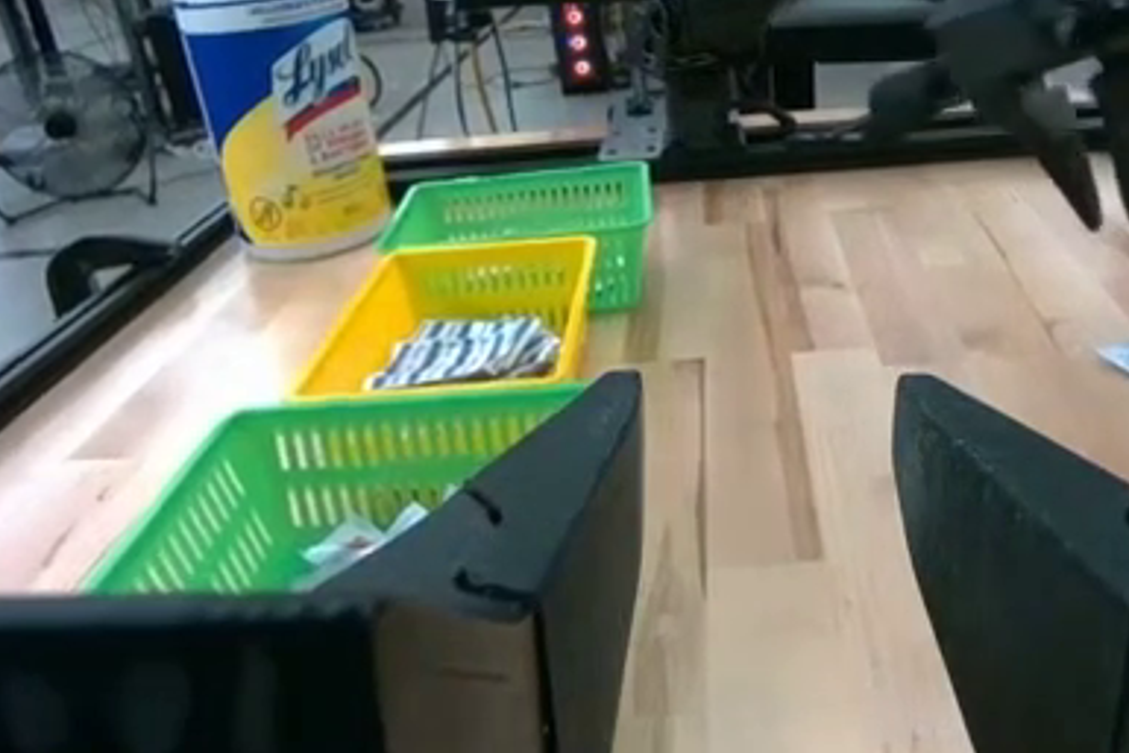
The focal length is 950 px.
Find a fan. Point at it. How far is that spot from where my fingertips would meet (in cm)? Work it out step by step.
Where the fingertips would meet: pixel (775, 413), depth ≈ 11.0 cm
Fan: pixel (63, 115), depth ≈ 341.2 cm
Forward = object depth - fingertip depth = 341.2 - 11.0 = 330.2 cm
Right of the fingertips ≈ -226.8 cm
Down from the fingertips ≈ -49.6 cm
Distance = √(forward² + right² + down²) = √(330.2² + (-226.8)² + (-49.6)²) = 403.6 cm
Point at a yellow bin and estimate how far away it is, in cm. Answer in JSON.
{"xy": [517, 276], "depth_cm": 56.5}
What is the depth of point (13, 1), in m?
3.411
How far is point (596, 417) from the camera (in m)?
0.091
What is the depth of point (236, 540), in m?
0.370
